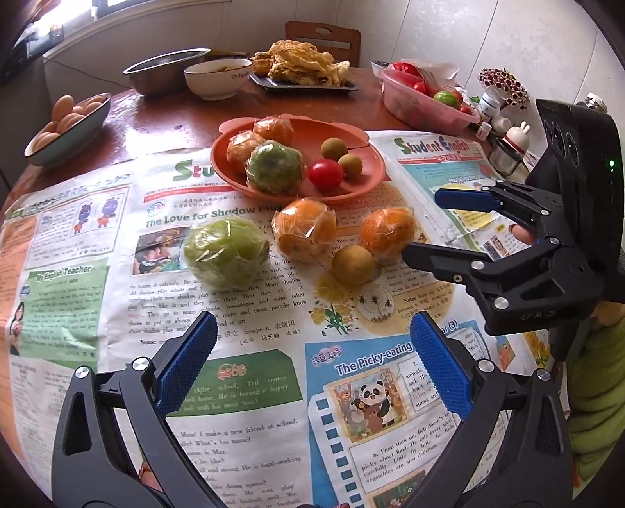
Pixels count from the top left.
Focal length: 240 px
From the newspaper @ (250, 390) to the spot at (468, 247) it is 22.6 centimeters.
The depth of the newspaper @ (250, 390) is 11.2 centimeters.
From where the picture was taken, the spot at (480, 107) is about 43.4 centimeters away.
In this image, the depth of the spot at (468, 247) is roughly 20.5 centimeters.
